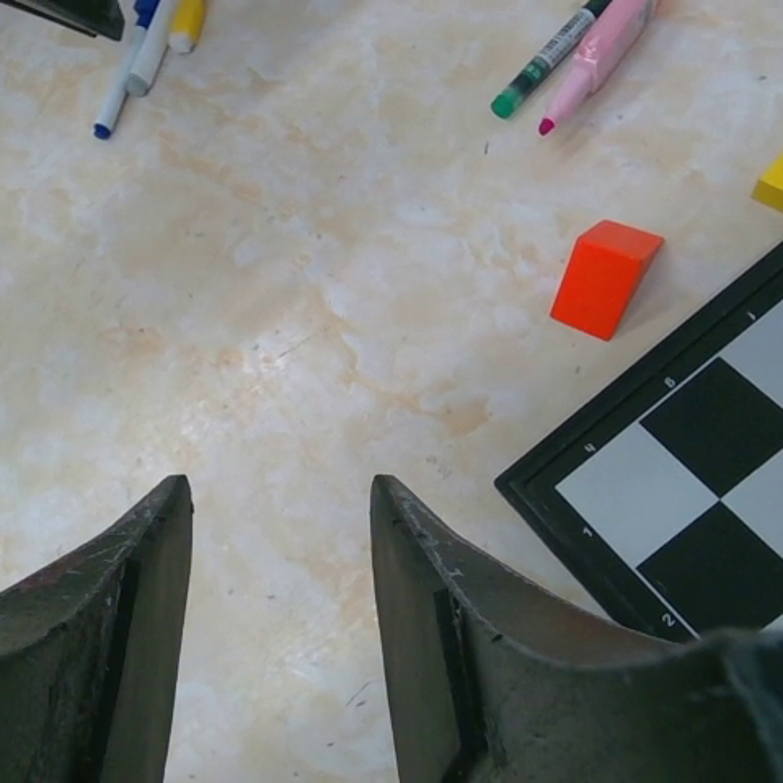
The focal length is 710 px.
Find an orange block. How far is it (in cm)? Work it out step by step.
Location: (614, 248)
Endpoints: (577, 326), (627, 227)
Size in pixels = sqrt((627 - 577)^2 + (326 - 227)^2) = 111 px
Actual size: about 4.3 cm
Distance from the camera = focal length * actual size / size in pixels = 710 * 4.3 / 111 = 27.5 cm
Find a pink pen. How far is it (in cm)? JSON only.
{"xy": [571, 97], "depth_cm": 29.6}
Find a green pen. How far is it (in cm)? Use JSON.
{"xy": [571, 33], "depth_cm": 31.3}
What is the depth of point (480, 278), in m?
0.300
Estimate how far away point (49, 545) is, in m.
0.330
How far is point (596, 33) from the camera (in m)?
0.297
